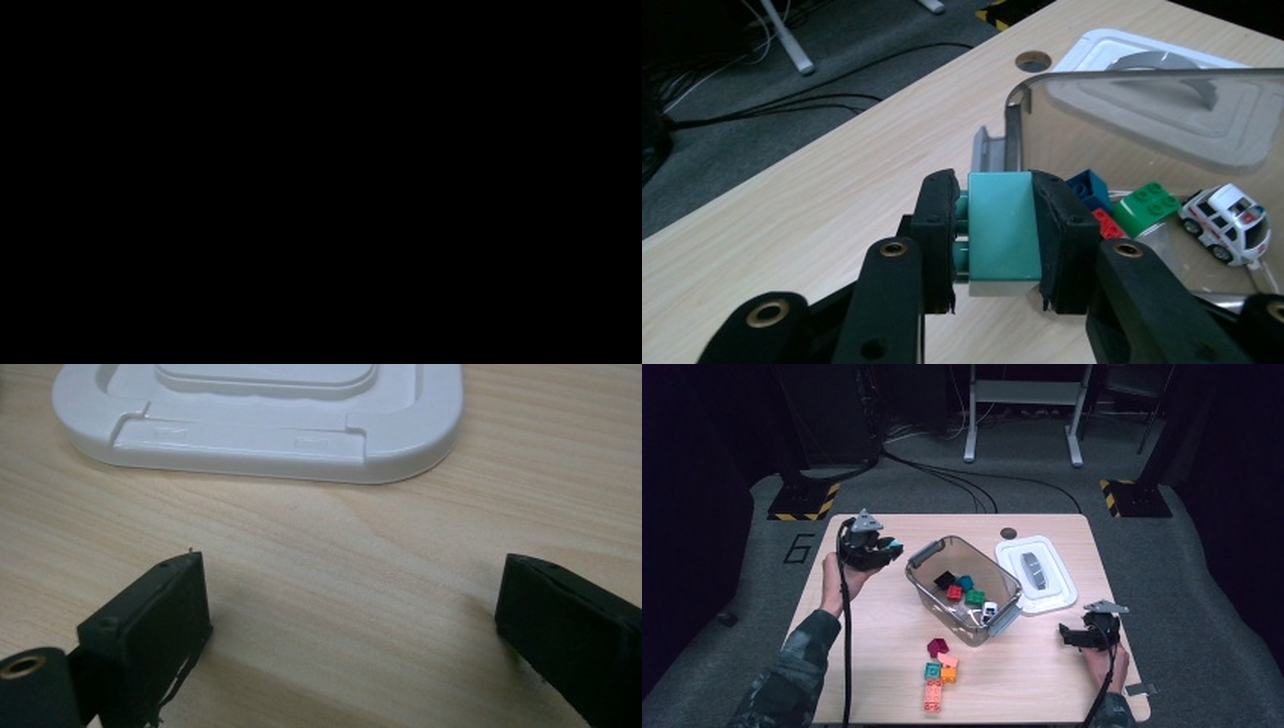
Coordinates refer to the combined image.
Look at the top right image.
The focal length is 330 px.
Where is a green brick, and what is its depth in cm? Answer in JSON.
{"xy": [1148, 205], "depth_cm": 28.6}
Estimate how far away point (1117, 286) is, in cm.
6.2
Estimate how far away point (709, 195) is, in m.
1.20
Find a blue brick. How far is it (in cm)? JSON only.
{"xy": [1092, 185], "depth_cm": 29.1}
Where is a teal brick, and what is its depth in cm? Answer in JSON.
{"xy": [1003, 226], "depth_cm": 9.5}
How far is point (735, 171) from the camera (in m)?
1.25
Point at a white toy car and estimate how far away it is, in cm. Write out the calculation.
Pixel: (1226, 221)
Opposite edges: (1207, 248), (1250, 197)
Size in the image = √((1250 - 1207)² + (248 - 197)²) = 67 px
Physical size ≈ 5.2 cm
Distance = focal length · physical size / size in the image = 330 · 5.2 / 67 = 25.6 cm
